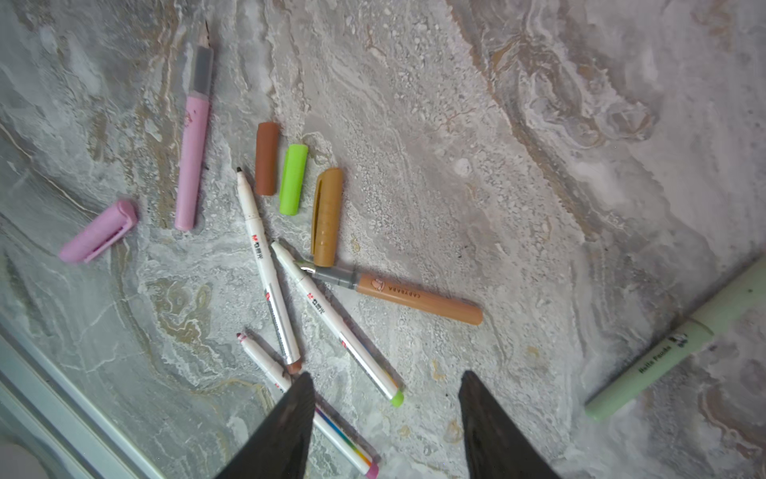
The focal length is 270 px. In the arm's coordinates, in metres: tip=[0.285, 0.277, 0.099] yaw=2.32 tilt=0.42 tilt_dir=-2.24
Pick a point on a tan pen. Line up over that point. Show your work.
Tan pen: at (414, 299)
Going straight down, the gripper lands at: (392, 309)
Offset right in the picture ≈ 0.014 m
Offset up in the picture ≈ 0.010 m
Picture right, in the arm's axes = (cos(yaw), sin(yaw)) = (cos(2.32), sin(2.32)) = (-0.681, 0.732)
Picture up, in the arm's axes = (-sin(yaw), cos(yaw)) = (-0.732, -0.681)
Move = offset right × picture right + offset up × picture up = 0.014 × (-0.681, 0.732) + 0.010 × (-0.732, -0.681) = (-0.017, 0.003) m
New position = tip + move = (0.285, 0.277) + (-0.017, 0.003) = (0.268, 0.280) m
Length of the move = √((-0.017)² + 0.003²) = 0.017 m
Already lined up (within 0.02 m)? 0.017 < 0.02, so yes
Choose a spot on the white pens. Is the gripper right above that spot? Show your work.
White pens: at (269, 270)
Going straight down, the gripper lands at: (392, 309)
Offset right in the picture ≈ -0.081 m
Offset up in the picture ≈ 0.025 m
Picture right, in the arm's axes = (cos(yaw), sin(yaw)) = (cos(2.32), sin(2.32)) = (-0.681, 0.732)
Picture up, in the arm's axes = (-sin(yaw), cos(yaw)) = (-0.732, -0.681)
Move = offset right × picture right + offset up × picture up = -0.081 × (-0.681, 0.732) + 0.025 × (-0.732, -0.681) = (0.037, -0.076) m
New position = tip + move = (0.285, 0.277) + (0.037, -0.076) = (0.322, 0.201) m
Length of the move = √(0.037² + (-0.076)²) = 0.085 m
Lined up (within 0.02 m)? 0.085 ≥ 0.02, so no
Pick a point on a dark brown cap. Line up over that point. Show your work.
Dark brown cap: at (266, 159)
Going straight down, the gripper lands at: (392, 309)
Offset right in the picture ≈ -0.080 m
Offset up in the picture ≈ 0.091 m
Picture right, in the arm's axes = (cos(yaw), sin(yaw)) = (cos(2.32), sin(2.32)) = (-0.681, 0.732)
Picture up, in the arm's axes = (-sin(yaw), cos(yaw)) = (-0.732, -0.681)
Move = offset right × picture right + offset up × picture up = -0.080 × (-0.681, 0.732) + 0.091 × (-0.732, -0.681) = (-0.012, -0.121) m
New position = tip + move = (0.285, 0.277) + (-0.012, -0.121) = (0.273, 0.156) m
Length of the move = √((-0.012)² + (-0.121)²) = 0.122 m
Already lined up (within 0.02 m)? 0.122 ≥ 0.02, so no
